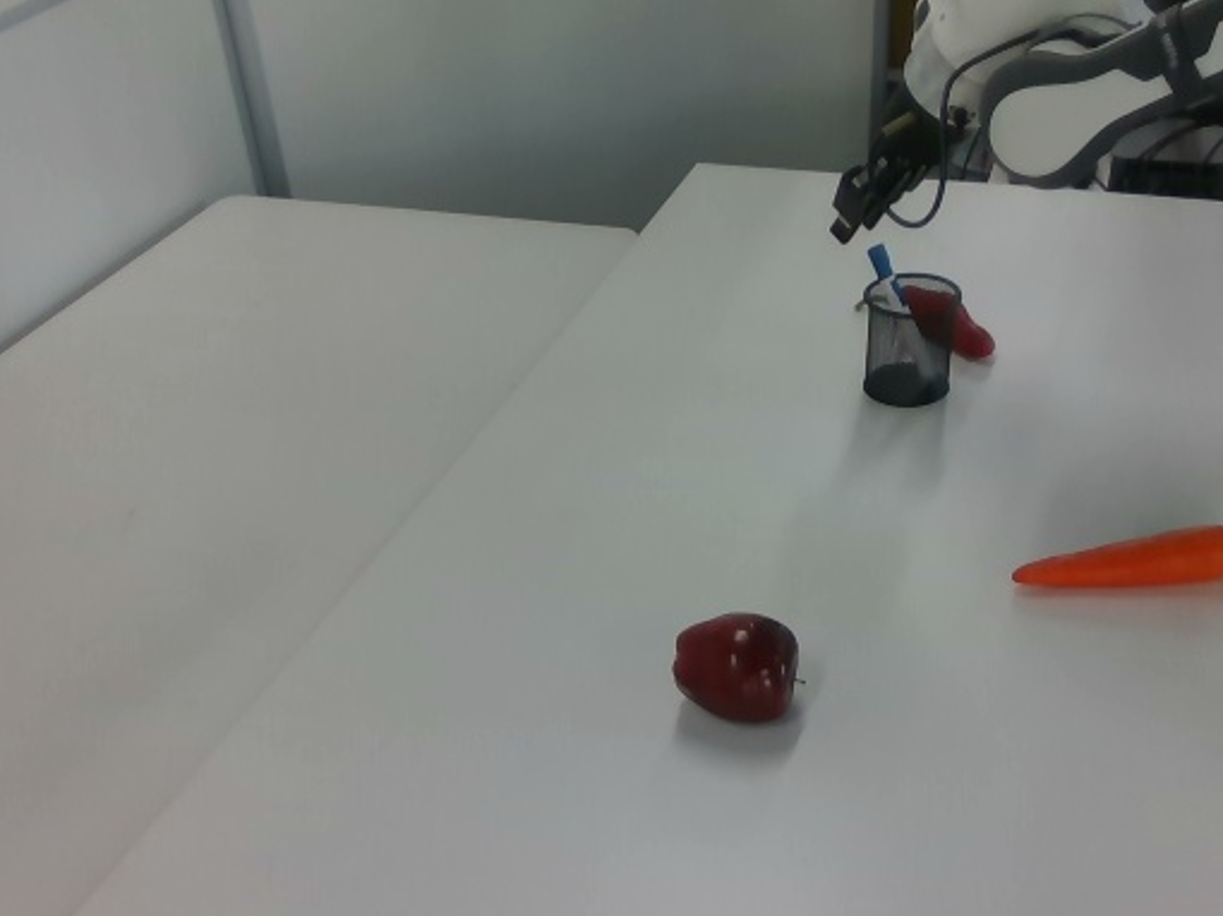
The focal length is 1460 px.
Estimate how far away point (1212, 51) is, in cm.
97.4
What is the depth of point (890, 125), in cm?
124.4
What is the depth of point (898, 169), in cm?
127.9
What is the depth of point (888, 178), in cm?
128.4
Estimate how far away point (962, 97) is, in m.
1.178
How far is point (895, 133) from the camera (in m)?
1.243
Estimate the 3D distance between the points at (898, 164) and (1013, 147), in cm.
20.3
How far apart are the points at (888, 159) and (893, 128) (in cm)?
2.8
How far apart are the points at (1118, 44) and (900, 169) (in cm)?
28.8
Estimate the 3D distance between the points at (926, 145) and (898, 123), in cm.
3.1
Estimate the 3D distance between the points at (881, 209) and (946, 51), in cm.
21.9
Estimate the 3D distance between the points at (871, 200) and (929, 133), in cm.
10.0
